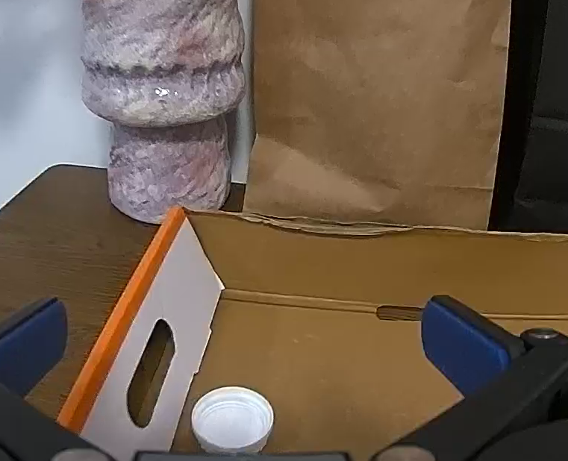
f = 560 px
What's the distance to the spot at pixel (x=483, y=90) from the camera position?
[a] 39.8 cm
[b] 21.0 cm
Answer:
[a] 39.8 cm
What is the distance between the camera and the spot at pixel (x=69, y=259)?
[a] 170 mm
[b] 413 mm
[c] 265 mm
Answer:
[b] 413 mm
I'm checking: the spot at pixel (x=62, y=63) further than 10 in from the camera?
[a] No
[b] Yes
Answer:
[b] Yes
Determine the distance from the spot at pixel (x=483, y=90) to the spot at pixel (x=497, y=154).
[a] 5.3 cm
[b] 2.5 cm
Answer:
[a] 5.3 cm
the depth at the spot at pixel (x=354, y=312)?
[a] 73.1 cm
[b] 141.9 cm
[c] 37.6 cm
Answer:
[c] 37.6 cm
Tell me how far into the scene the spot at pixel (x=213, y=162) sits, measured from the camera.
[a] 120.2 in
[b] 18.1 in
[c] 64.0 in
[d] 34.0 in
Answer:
[b] 18.1 in
